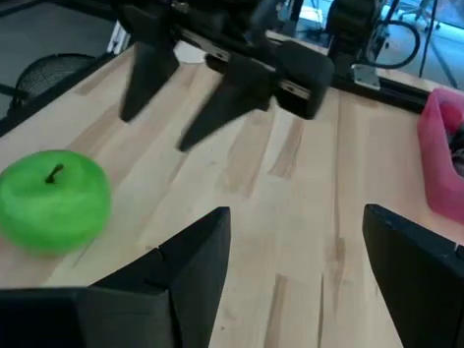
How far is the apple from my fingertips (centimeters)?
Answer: About 21.0 cm.
